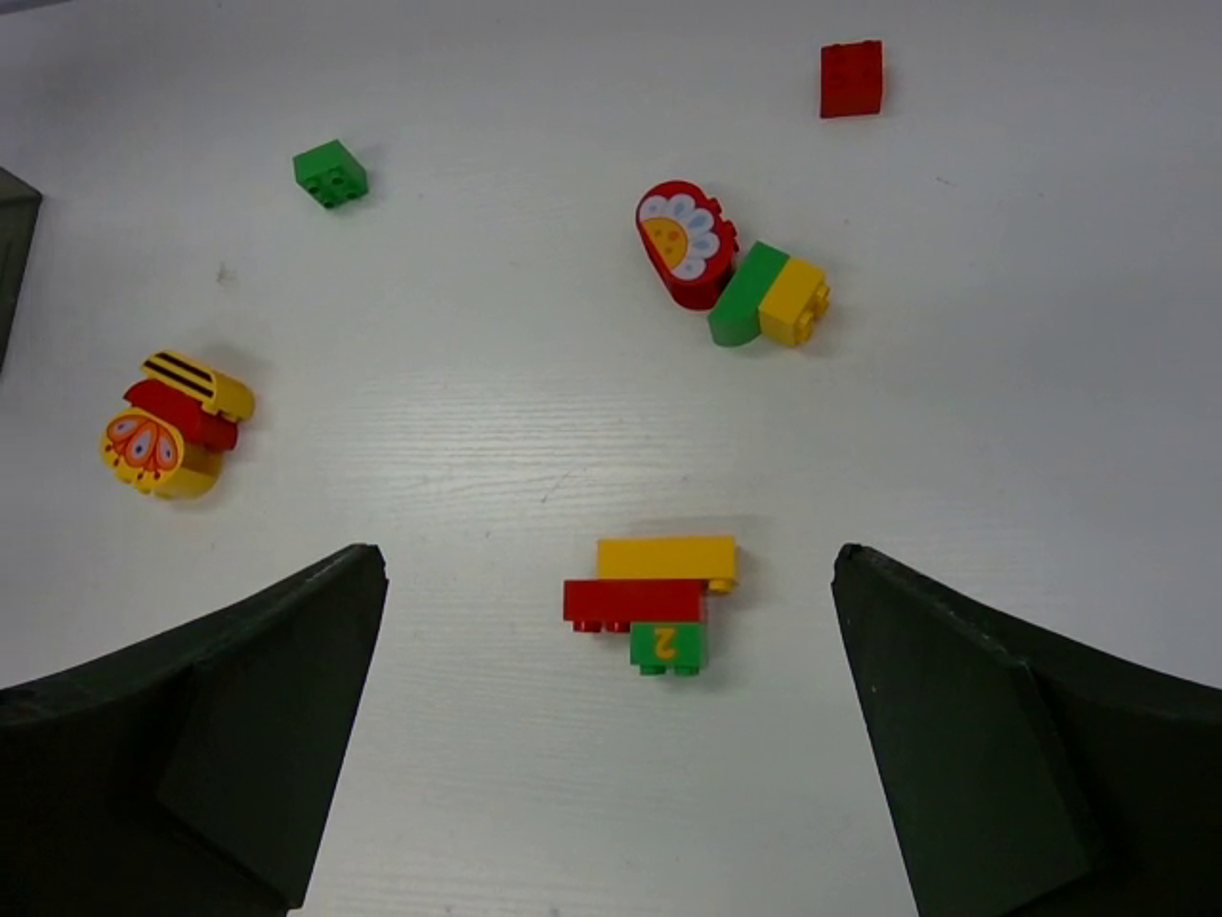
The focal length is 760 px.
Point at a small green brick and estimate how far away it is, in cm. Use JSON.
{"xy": [329, 170], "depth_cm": 45.0}
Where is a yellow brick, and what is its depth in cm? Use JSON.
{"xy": [694, 554], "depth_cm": 33.8}
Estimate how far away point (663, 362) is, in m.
0.398
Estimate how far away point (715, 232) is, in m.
0.374
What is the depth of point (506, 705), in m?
0.373
